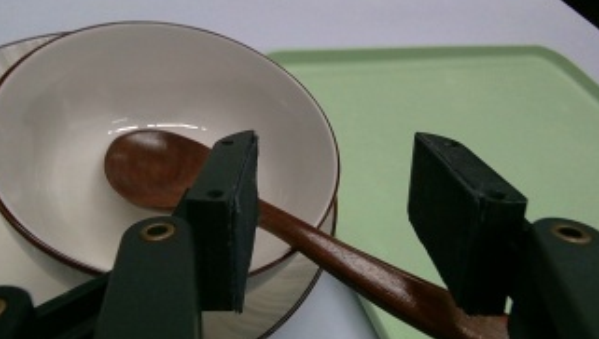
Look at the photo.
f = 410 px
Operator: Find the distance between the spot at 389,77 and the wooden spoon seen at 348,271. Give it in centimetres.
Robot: approximately 26.1cm
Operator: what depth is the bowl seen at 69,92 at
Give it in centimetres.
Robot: approximately 15.9cm
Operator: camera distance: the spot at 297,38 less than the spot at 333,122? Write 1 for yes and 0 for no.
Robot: 0
